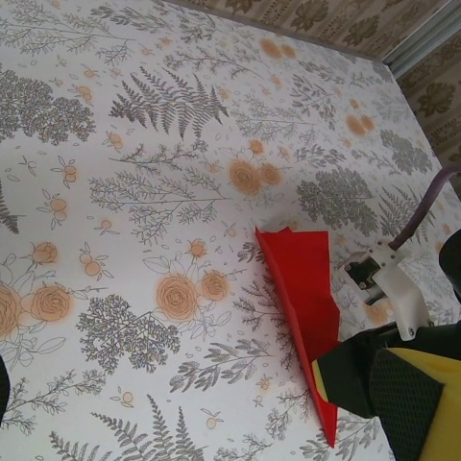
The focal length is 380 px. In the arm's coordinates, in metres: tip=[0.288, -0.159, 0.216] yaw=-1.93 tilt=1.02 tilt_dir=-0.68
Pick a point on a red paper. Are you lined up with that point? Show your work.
Red paper: pixel (296, 254)
Spot straight below the gripper: (52, 408)
Gap right in the image ≈ 0.221 m
Gap up in the image ≈ 0.148 m
Image right, in the arm's axes = (cos(yaw), sin(yaw)) = (cos(-1.93), sin(-1.93)) = (-0.352, -0.936)
Image up, in the arm's axes = (-sin(yaw), cos(yaw)) = (0.936, -0.352)
Move = gap right * image right + gap up * image up = 0.221 * (-0.352, -0.936) + 0.148 * (0.936, -0.352) = (0.061, -0.259) m
Target = tip + move = (0.288, -0.159) + (0.061, -0.259) = (0.349, -0.418) m
Length of the move = sqrt(0.061^2 + (-0.259)^2) = 0.266 m
Lined up (within 0.02 m)? 0.266 >= 0.02, so no
